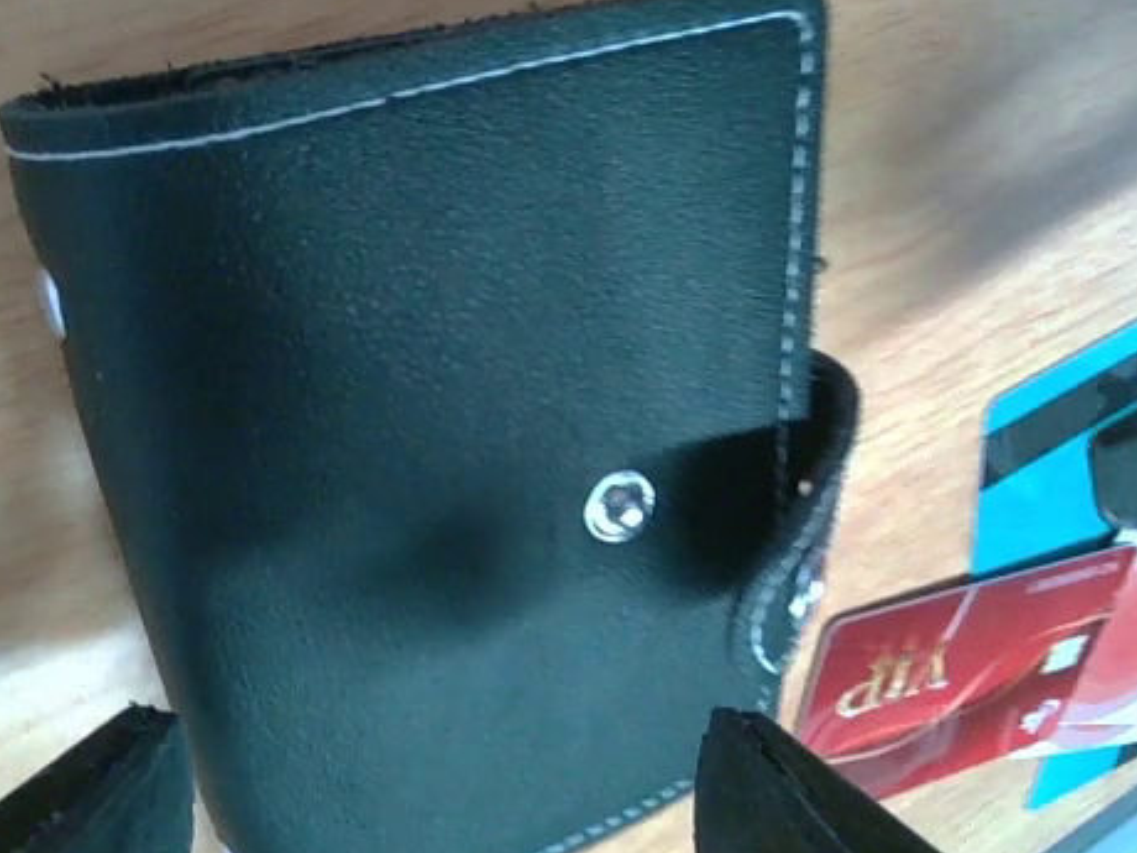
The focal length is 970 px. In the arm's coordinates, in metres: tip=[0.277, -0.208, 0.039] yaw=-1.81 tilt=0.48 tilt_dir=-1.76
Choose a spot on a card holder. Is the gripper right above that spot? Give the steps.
Card holder: at (470, 426)
Where the gripper would land: (392, 688)
Gap right in the picture ≈ 0.008 m
Gap up in the picture ≈ 0.031 m
Picture right, in the arm's axes = (cos(yaw), sin(yaw)) = (cos(-1.81), sin(-1.81)) = (-0.237, -0.972)
Picture up, in the arm's axes = (-sin(yaw), cos(yaw)) = (0.972, -0.237)
Move = gap right * picture right + gap up * picture up = 0.008 * (-0.237, -0.972) + 0.031 * (0.972, -0.237) = (0.028, -0.015) m
Target = tip + move = (0.277, -0.208) + (0.028, -0.015) = (0.305, -0.223) m
Length of the move = sqrt(0.028^2 + (-0.015)^2) = 0.032 m
Lined up (within 0.02 m)? 0.032 >= 0.02, so no
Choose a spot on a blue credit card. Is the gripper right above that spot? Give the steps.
Blue credit card: at (1034, 490)
Where the gripper would land: (392, 688)
Gap right in the picture ≈ 0.136 m
Gap up in the picture ≈ -0.015 m (measured parallel to the ground, though from here the point appears above the landing spot)
Picture right, in the arm's axes = (cos(yaw), sin(yaw)) = (cos(-1.81), sin(-1.81)) = (-0.237, -0.972)
Picture up, in the arm's axes = (-sin(yaw), cos(yaw)) = (0.972, -0.237)
Move = gap right * picture right + gap up * picture up = 0.136 * (-0.237, -0.972) + (-0.015) * (0.972, -0.237) = (-0.047, -0.129) m
Target = tip + move = (0.277, -0.208) + (-0.047, -0.129) = (0.230, -0.337) m
Length of the move = sqrt((-0.047)^2 + (-0.129)^2) = 0.137 m
Lined up (within 0.02 m)? 0.137 >= 0.02, so no
